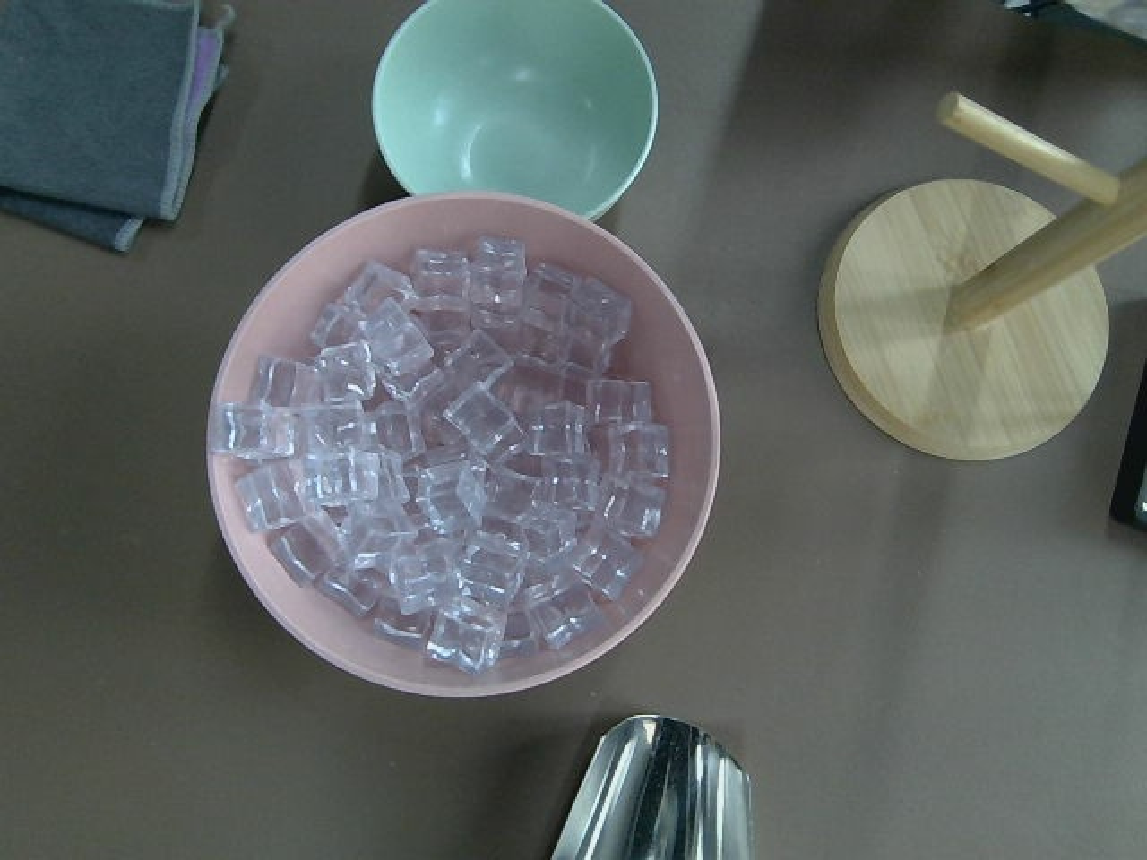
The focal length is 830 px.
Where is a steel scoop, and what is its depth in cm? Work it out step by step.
Pixel: (664, 796)
Opposite edges: (581, 787), (750, 787)
Apparent size = 750 - 581 = 169 px
True size ≈ 7.7 cm
Distance = focal length * true size / apparent size = 830 * 7.7 / 169 = 37.8 cm
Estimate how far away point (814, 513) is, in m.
0.413
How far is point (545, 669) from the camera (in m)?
0.307
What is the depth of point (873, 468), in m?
0.418
